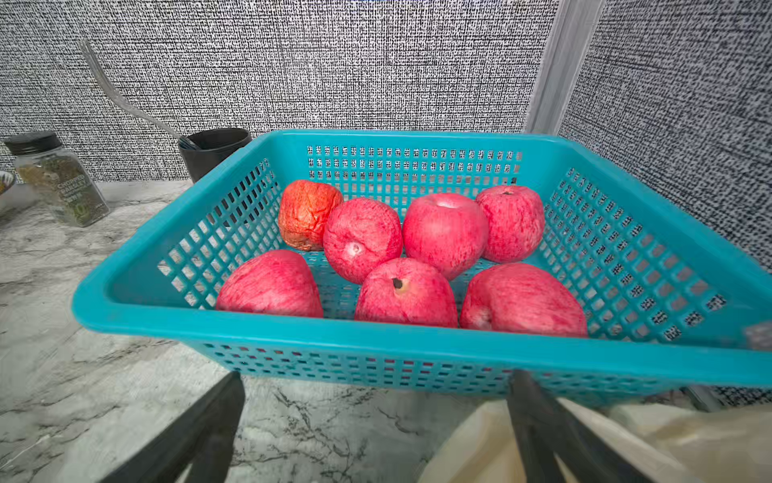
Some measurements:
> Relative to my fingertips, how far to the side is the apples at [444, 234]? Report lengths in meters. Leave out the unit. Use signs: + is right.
+0.057
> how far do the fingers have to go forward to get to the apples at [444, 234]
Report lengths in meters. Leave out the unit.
0.145
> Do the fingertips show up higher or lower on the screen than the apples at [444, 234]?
lower
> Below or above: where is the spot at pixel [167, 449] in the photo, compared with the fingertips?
below
